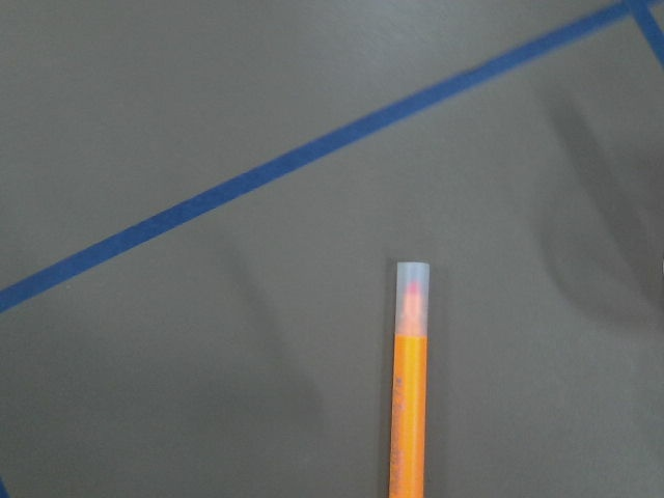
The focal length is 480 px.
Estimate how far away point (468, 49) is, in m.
0.255
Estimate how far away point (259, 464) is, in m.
0.237
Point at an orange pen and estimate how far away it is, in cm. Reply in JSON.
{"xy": [409, 378], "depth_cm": 22.8}
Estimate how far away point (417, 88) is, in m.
0.253
